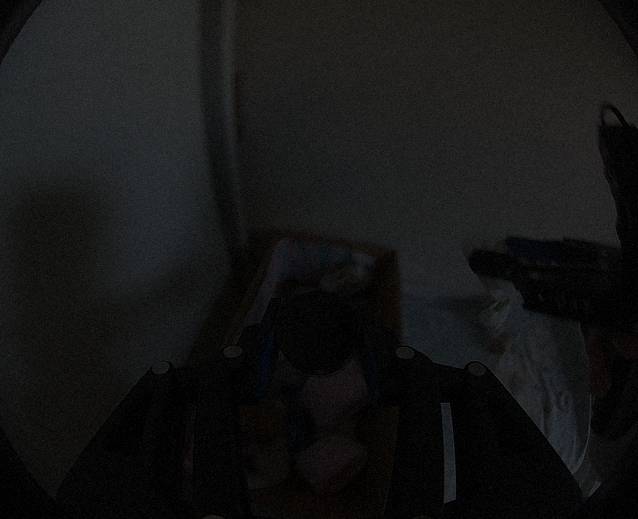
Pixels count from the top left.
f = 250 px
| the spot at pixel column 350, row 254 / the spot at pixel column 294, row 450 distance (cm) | 27.4 |
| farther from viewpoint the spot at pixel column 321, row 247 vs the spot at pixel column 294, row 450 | spot at pixel column 321, row 247 |
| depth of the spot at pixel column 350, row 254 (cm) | 35.7 |
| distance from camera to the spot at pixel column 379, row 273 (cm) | 37.4 |
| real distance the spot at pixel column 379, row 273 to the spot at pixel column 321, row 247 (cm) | 10.0 |
